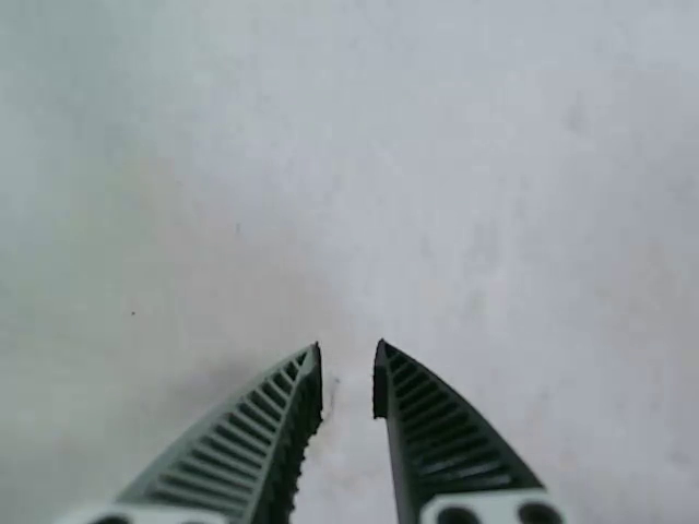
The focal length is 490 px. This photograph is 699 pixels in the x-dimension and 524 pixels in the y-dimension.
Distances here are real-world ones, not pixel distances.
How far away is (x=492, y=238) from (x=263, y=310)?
81mm

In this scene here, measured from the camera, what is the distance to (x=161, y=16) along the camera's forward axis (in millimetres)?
178

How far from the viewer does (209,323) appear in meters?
0.16

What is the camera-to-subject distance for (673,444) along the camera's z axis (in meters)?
0.16

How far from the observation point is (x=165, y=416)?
15.3 centimetres

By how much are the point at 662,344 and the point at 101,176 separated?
19.7 cm

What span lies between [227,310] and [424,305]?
0.07 metres

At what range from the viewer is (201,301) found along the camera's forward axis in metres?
0.16

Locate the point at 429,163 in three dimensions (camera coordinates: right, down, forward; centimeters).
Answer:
(2.8, -3.5, 17.4)

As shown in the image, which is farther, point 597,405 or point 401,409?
point 597,405

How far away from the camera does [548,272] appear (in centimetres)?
16.9

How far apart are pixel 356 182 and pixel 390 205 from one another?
0.047 ft

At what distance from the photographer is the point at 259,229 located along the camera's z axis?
6.56 inches

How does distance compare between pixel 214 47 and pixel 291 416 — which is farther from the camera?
pixel 214 47

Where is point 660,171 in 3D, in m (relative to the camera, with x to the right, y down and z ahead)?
(0.110, -0.033, 0.175)

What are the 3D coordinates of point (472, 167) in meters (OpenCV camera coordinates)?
(0.043, -0.034, 0.174)

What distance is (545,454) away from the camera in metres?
0.16

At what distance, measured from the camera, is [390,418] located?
0.348 ft

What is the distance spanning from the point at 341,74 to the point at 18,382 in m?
0.15

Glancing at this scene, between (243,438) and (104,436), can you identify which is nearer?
(243,438)

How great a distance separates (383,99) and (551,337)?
101 mm
